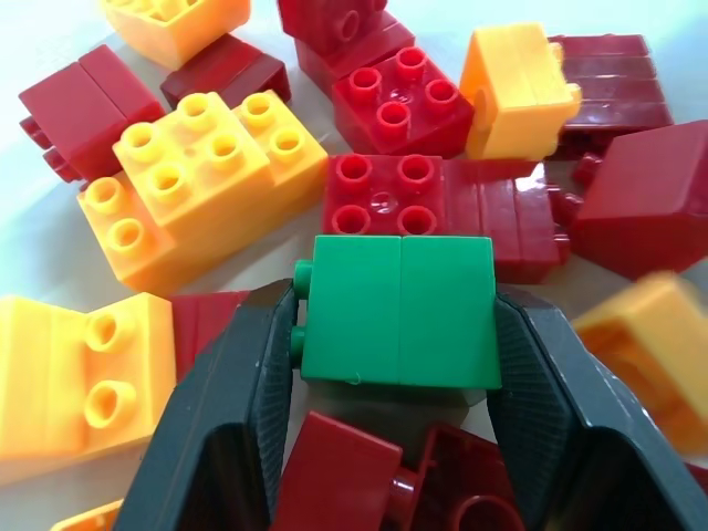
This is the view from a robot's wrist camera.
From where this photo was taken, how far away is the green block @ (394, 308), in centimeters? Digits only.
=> 9.2
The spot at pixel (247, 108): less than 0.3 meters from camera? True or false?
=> true
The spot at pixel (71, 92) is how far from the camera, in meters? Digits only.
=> 0.127
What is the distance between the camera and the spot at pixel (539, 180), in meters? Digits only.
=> 0.116
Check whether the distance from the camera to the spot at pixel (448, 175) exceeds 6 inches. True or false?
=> false
